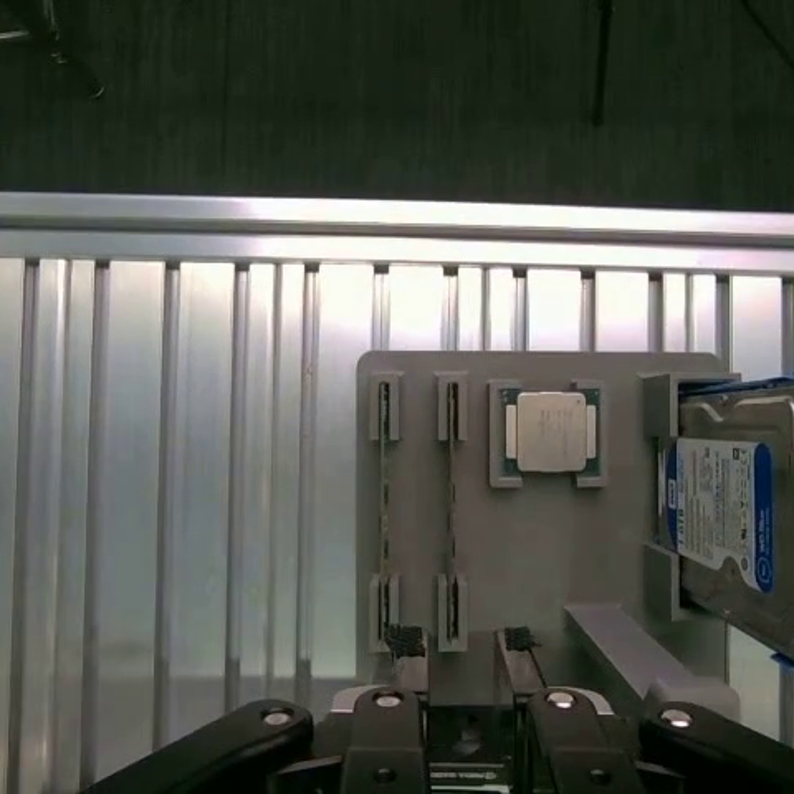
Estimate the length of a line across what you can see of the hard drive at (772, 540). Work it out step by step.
Real span ≈ 10.1 cm
Edge pixels: (771, 386), (774, 649)
Span in the image = √((774 − 771)² + (649 − 386)²) = 263 px
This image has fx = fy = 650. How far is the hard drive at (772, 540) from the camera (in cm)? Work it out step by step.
Depth = focal length × real span ÷ span in the image = 650 × 10.1 ÷ 263 = 25.0 cm
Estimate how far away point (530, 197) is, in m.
1.234
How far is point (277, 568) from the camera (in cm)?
36.6
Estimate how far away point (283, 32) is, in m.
1.232
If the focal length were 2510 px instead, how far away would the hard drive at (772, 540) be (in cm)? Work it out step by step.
Depth = focal length × real span ÷ span in the image = 2510 × 10.1 ÷ 263 = 96.4 cm
